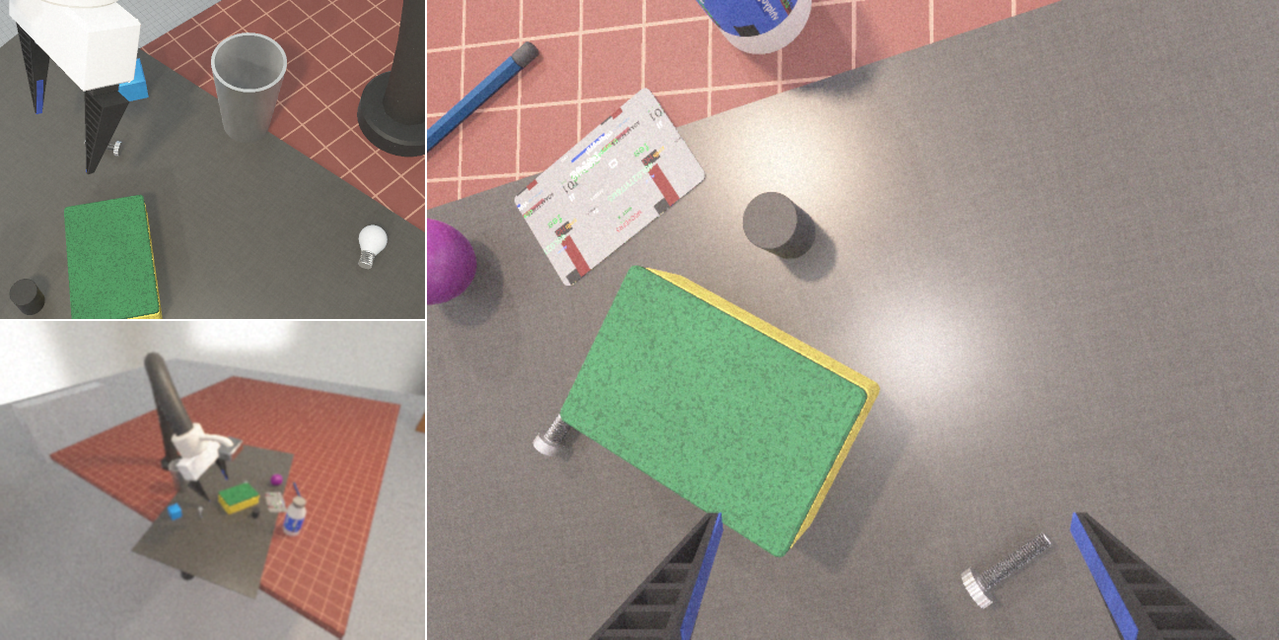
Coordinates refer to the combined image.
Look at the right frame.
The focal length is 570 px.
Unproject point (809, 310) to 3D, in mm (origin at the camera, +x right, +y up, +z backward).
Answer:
(-19, 4, -243)

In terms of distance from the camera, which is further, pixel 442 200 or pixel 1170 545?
pixel 442 200

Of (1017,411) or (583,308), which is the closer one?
(1017,411)

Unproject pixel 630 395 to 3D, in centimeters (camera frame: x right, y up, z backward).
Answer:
(-8.5, -2.9, -21.8)

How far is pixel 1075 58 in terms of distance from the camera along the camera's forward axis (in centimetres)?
22.5

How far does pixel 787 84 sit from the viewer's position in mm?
252

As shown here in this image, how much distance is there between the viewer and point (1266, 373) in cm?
20.8

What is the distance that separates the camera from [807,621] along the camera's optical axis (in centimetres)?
23.8

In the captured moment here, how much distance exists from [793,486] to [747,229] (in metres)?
0.098

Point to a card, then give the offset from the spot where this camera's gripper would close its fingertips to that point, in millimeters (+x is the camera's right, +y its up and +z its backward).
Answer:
(609, 187), offset (-124, 111, -127)

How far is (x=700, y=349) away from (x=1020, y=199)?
139mm

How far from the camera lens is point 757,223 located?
221 mm

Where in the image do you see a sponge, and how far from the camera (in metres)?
(718, 405), 0.211 metres

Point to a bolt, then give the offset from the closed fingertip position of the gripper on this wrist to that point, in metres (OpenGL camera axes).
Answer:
(1001, 570), offset (0.046, -0.046, -0.078)

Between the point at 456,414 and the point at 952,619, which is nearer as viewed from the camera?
the point at 952,619

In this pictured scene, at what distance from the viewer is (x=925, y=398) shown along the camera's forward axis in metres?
0.232

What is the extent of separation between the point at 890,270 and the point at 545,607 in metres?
0.223

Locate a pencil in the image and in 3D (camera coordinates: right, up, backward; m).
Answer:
(480, 94), at (-0.182, 0.110, -0.277)

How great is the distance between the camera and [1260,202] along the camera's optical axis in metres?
0.210

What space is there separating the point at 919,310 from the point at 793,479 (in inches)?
3.33

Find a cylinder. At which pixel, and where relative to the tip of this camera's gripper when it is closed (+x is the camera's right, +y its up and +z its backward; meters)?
[778,225], offset (-0.039, 0.085, -0.082)

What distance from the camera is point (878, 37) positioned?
0.245 metres
